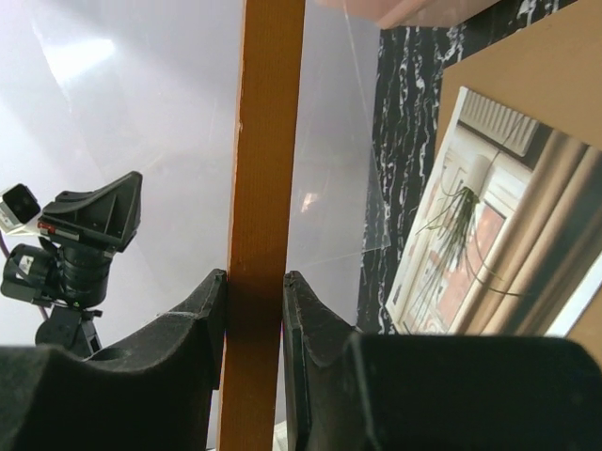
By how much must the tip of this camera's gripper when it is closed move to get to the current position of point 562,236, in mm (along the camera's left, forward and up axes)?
(-266, 252, 9)

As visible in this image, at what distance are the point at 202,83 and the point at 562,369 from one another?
32.50 inches

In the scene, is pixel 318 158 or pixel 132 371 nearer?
pixel 132 371

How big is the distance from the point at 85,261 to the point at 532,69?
54.8 centimetres

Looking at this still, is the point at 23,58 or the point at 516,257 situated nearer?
the point at 516,257

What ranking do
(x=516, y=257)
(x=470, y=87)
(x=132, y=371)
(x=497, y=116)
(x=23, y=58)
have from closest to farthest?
1. (x=132, y=371)
2. (x=516, y=257)
3. (x=497, y=116)
4. (x=470, y=87)
5. (x=23, y=58)

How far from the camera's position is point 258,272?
13.6cm

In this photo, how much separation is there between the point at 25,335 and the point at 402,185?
76.1cm

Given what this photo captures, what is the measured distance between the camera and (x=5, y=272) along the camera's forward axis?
1.589 feet

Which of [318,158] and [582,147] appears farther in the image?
[318,158]

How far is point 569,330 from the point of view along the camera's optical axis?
386 mm

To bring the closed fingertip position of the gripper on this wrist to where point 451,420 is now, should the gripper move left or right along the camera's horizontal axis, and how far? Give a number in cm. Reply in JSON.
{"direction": "right", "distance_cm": 2.8}

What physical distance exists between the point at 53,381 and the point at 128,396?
0.013 meters

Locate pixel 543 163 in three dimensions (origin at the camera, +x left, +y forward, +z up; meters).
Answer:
(-0.244, 0.426, 0.063)

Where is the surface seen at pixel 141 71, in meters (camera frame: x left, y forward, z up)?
(0.300, 0.749, 0.289)

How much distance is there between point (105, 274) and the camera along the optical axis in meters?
0.509

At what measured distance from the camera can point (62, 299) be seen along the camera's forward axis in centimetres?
49.9

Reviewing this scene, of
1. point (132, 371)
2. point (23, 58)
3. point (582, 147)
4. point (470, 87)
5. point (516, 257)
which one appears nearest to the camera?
point (132, 371)

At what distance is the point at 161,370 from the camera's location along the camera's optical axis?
2.32 inches

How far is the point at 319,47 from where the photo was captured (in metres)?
0.828

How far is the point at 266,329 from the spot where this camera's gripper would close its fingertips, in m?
0.019

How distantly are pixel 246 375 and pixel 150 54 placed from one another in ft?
2.494

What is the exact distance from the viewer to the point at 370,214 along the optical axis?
2.752ft

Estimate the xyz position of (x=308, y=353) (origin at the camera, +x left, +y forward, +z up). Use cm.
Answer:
(-0.1, 7.3, -2.3)

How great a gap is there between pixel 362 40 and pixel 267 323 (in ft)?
2.724

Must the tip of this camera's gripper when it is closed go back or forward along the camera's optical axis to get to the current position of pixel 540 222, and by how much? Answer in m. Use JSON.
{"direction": "forward", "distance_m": 0.279}

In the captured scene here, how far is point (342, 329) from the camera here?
0.089 meters
